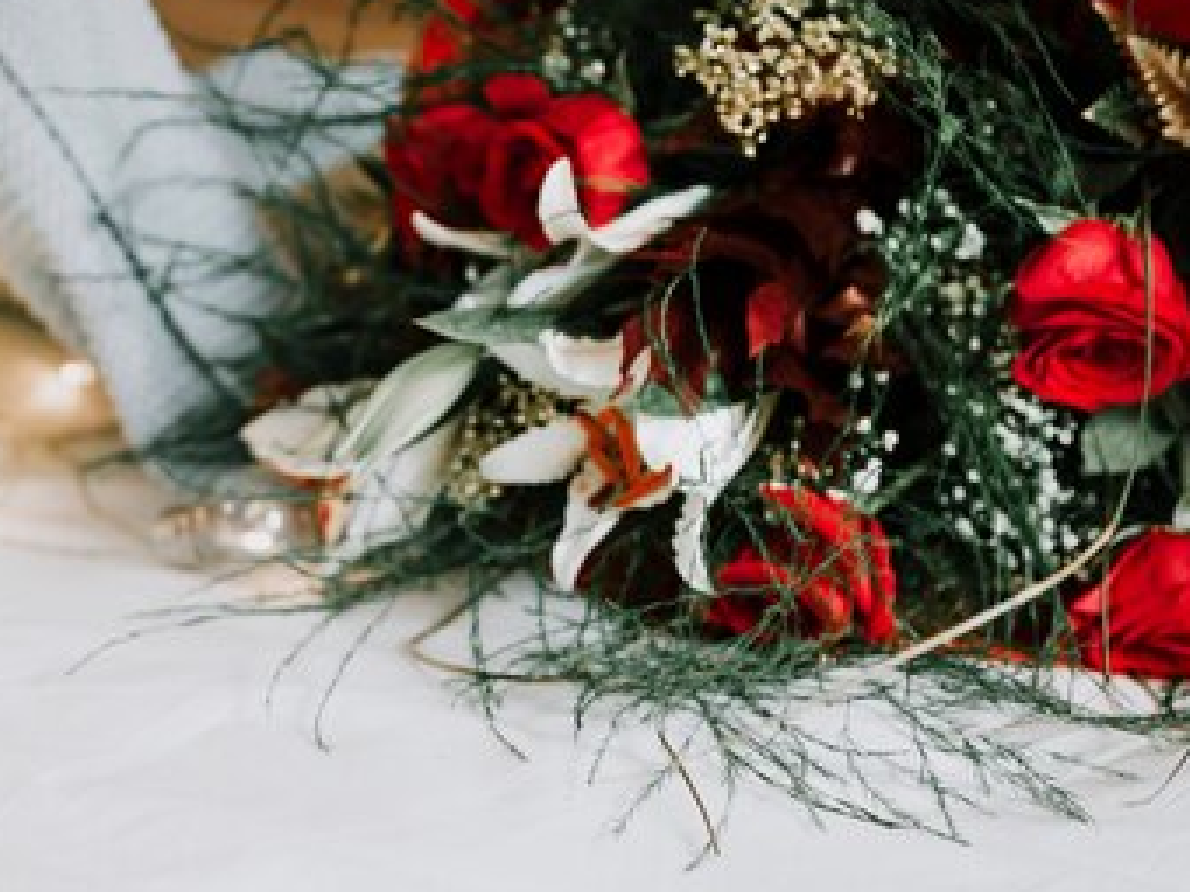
The red rose at (1188, 610) is at a depth of 845 millimetres.
The actual distance between the point at (673, 337) and the red rose at (1188, 610) is close to 177 millimetres.
From the viewpoint of this photo, the bouquet of flowers at (852, 264) is 867 millimetres away.
The distance between the lens and the white lily at (568, 229) is 866 millimetres.
